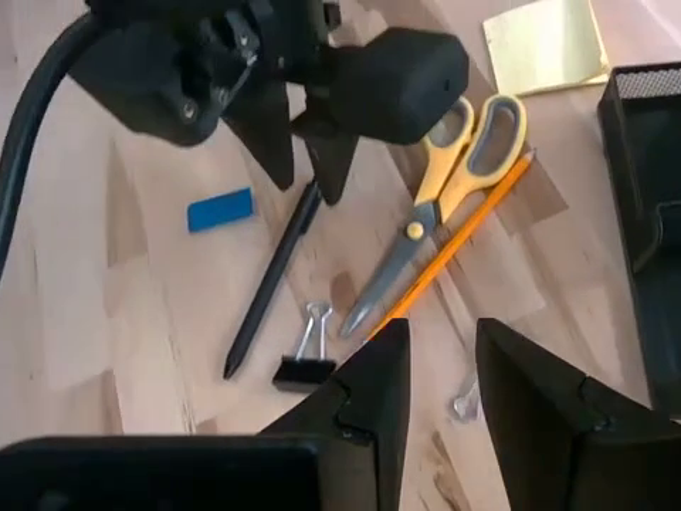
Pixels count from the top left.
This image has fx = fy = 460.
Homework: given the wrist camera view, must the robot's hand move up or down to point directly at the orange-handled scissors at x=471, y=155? I'd say up.
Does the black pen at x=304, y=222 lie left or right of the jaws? For the black pen at x=304, y=222, it's left.
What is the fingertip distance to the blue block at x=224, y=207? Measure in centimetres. Approximately 25.3 cm.
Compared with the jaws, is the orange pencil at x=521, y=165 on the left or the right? Confirmed: right.
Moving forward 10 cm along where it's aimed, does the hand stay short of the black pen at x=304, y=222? Yes.
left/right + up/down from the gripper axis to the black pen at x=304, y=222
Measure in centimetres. The alignment correction needed for the black pen at x=304, y=222 in the end effector's frame is 7.8 cm left and 3.1 cm down.
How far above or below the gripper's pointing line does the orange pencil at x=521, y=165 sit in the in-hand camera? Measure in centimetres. Should be 0.6 cm up.
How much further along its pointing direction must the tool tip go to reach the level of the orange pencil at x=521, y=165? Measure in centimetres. Roughly 20.5 cm ahead of the tips.
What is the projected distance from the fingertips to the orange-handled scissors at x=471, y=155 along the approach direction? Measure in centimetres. Still 20.8 cm.
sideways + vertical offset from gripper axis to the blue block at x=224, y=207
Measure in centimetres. Move the gripper 13.6 cm left and 2.5 cm down.
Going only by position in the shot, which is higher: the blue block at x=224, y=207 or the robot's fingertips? In the shot, the blue block at x=224, y=207 appears higher than the robot's fingertips.
